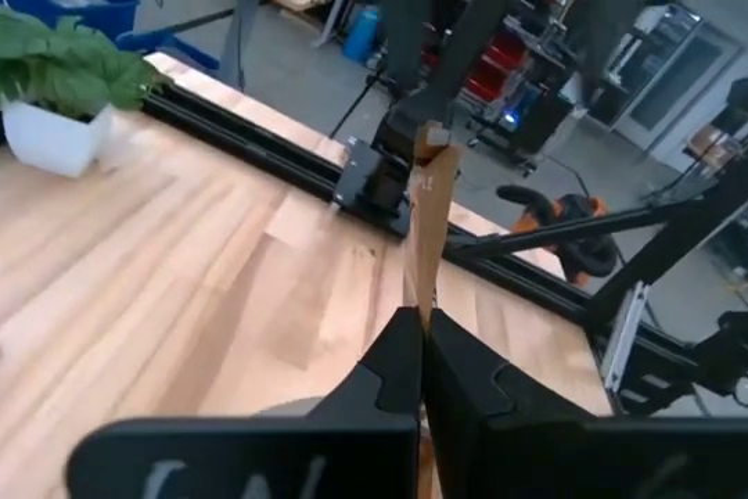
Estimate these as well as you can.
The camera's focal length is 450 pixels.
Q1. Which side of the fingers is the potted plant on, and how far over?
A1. left 0.272 meters

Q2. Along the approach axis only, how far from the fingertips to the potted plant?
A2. 0.285 meters

